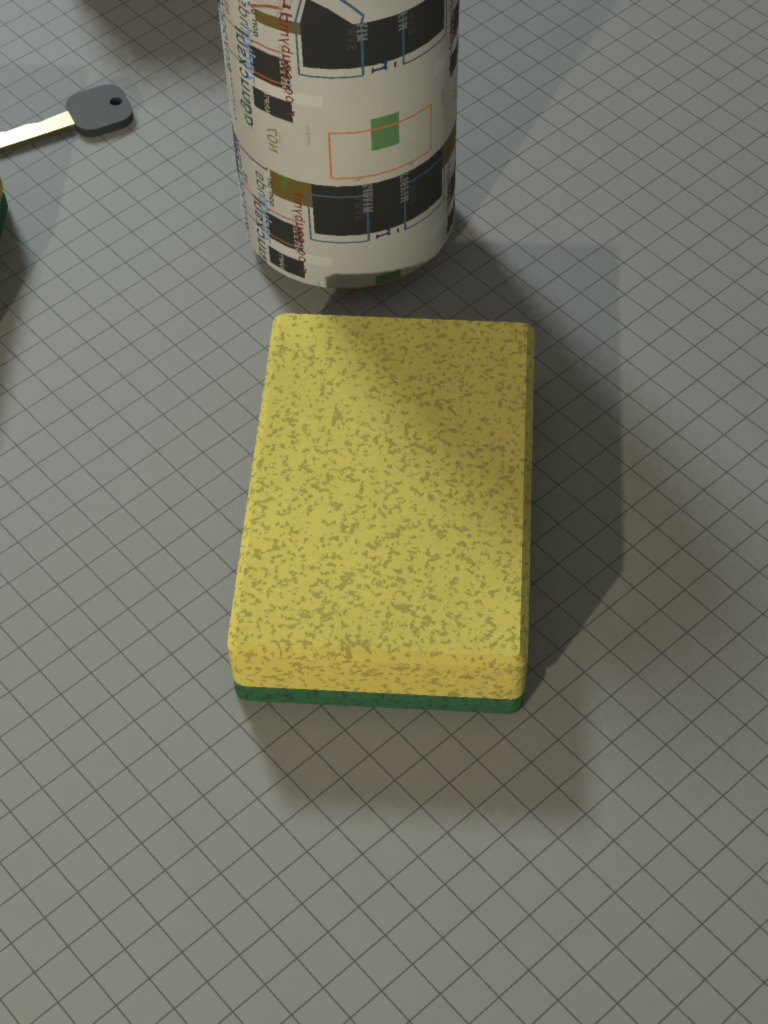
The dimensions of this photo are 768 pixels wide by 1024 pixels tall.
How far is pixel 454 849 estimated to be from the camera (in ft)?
1.28

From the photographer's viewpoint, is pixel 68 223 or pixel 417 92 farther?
pixel 68 223

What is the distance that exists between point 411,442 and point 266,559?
0.05 meters

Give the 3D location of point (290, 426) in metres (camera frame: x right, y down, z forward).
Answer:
(-0.024, -0.022, 0.433)

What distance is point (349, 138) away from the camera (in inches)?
17.37

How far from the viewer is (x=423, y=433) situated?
0.43m

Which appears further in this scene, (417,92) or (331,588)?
(417,92)

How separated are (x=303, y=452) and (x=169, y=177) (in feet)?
0.45

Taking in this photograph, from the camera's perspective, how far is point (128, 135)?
1.756ft

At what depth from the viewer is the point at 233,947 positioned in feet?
1.23

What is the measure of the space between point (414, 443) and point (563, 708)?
76mm

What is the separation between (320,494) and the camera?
42.0 centimetres

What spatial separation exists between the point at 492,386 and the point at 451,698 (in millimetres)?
85

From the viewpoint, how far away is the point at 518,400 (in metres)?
0.44

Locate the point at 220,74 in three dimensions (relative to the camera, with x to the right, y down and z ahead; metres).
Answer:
(-0.053, -0.142, 0.552)

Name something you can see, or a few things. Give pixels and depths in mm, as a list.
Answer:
- key (80, 115): 536 mm

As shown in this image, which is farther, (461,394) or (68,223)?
(68,223)

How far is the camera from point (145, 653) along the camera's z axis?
422 millimetres
